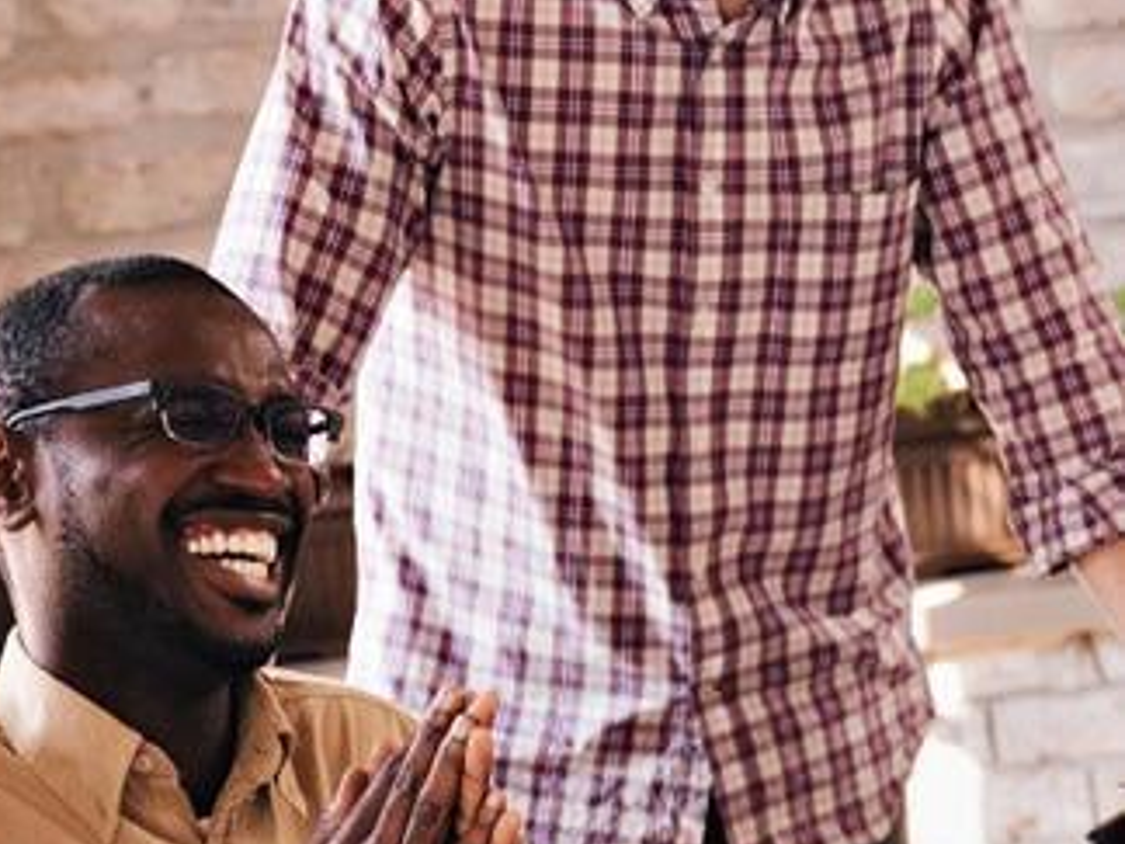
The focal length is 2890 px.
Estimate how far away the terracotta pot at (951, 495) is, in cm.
312.7
